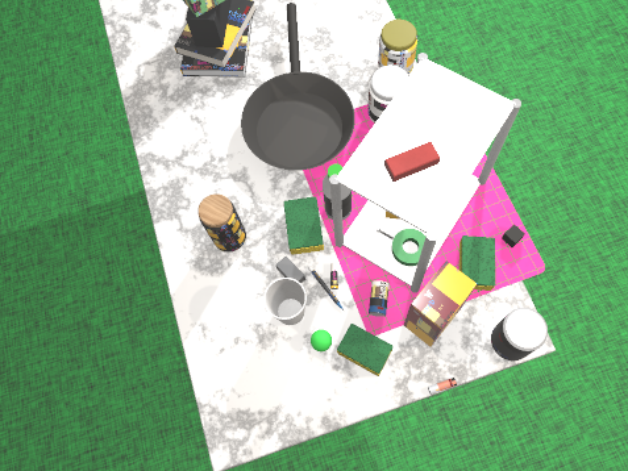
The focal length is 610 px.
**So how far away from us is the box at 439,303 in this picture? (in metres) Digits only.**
0.99

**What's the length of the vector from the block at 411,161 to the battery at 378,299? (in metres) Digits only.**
0.32

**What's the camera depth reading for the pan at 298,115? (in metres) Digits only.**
1.32

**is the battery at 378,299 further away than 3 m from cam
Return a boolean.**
false

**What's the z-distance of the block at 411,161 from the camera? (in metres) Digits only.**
0.92

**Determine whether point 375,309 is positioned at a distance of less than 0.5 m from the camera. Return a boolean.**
false

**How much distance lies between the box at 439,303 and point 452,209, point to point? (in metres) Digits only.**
0.29

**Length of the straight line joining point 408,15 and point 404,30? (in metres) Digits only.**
1.03

